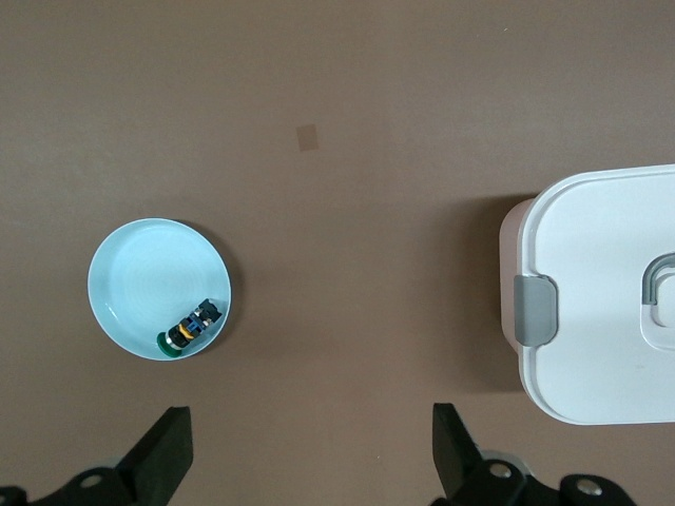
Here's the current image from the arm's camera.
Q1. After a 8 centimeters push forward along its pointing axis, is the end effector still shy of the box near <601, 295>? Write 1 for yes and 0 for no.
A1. 1

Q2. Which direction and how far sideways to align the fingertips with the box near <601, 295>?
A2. 24.0 centimeters right

